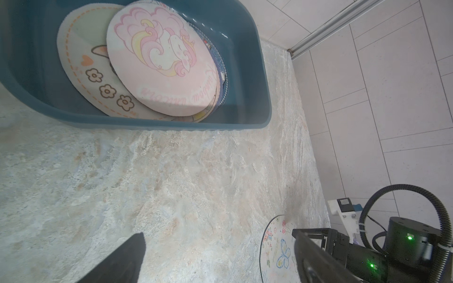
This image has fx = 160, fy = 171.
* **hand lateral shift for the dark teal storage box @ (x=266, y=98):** right by 90 mm
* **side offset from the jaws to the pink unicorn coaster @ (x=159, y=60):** left by 97 mm
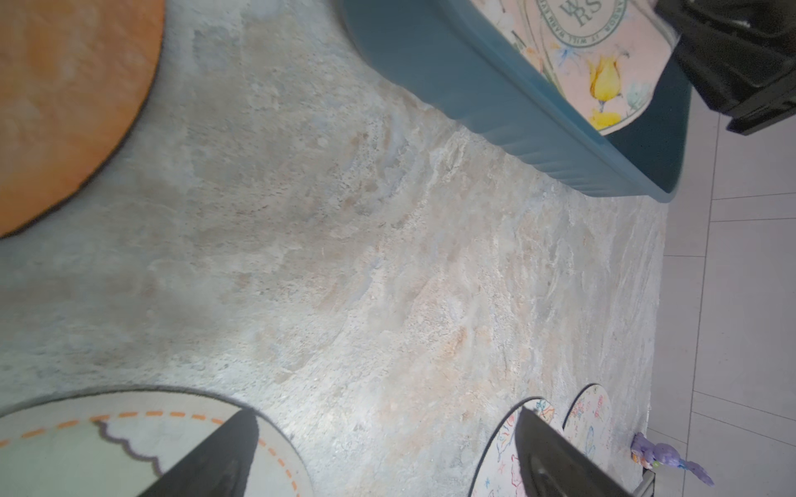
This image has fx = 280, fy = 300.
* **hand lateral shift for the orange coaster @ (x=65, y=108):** left by 105 mm
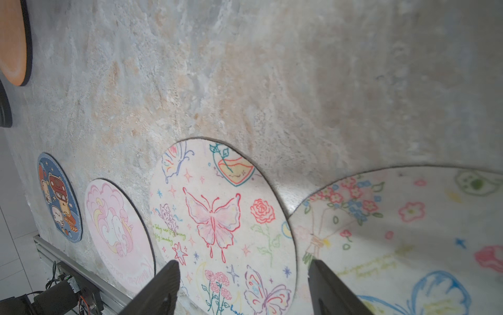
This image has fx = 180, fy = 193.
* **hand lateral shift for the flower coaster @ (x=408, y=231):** right by 90 mm
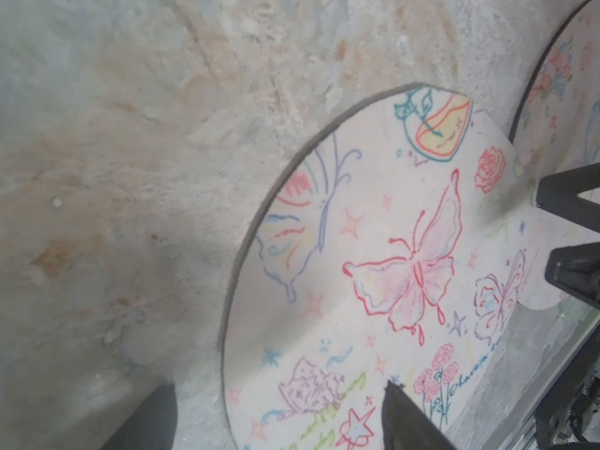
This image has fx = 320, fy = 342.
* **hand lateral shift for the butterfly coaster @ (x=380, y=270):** right by 37 mm
